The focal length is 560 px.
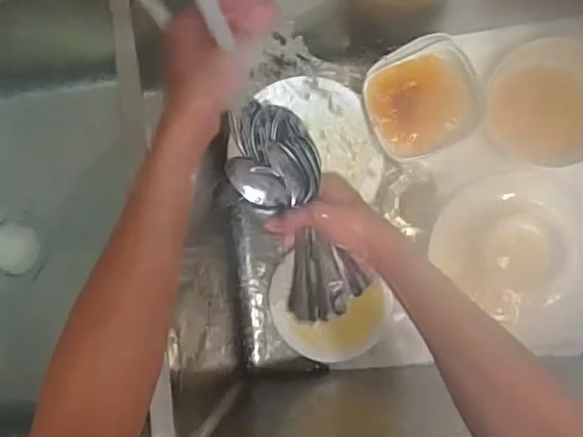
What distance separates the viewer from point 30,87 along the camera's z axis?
763 millimetres

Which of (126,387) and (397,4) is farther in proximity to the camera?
(397,4)

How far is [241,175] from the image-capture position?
570 mm

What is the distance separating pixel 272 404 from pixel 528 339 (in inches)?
16.34

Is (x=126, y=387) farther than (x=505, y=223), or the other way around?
(x=505, y=223)

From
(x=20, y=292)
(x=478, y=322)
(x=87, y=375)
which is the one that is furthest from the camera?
(x=20, y=292)

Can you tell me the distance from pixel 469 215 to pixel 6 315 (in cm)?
70.0

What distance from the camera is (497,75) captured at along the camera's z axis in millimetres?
835

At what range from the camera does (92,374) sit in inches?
14.31

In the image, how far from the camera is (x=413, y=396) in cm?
87.8

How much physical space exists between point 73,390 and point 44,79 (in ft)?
1.805

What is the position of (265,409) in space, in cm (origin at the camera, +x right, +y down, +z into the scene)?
(-4.4, 31.6, 92.1)

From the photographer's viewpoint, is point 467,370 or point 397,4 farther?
point 397,4

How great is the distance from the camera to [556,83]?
0.820 metres

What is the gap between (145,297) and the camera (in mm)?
394

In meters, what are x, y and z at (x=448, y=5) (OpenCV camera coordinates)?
(0.244, -0.333, 0.876)

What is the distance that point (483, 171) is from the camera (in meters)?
0.869

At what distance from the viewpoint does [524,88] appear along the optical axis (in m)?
0.831

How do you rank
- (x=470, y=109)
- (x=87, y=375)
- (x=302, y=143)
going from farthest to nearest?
1. (x=470, y=109)
2. (x=302, y=143)
3. (x=87, y=375)

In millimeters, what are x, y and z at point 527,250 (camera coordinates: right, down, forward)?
(360, 50, 861)

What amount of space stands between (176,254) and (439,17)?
0.671m

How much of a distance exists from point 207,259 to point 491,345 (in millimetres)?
570

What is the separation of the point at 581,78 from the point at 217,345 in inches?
26.96
